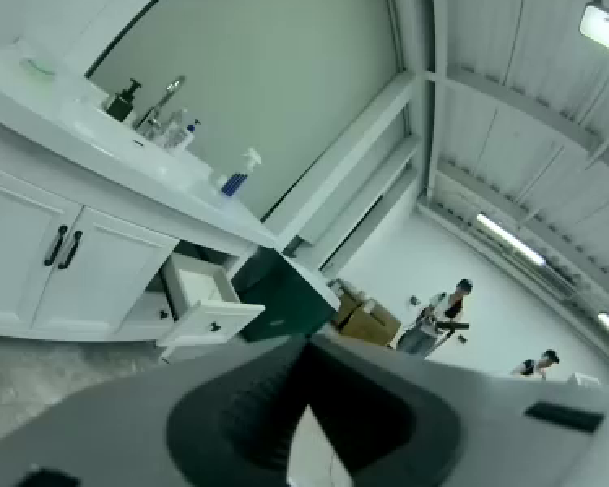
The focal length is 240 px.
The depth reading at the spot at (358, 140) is 1.9m.
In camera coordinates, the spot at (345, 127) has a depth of 2.0m.
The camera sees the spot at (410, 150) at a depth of 2.8m.
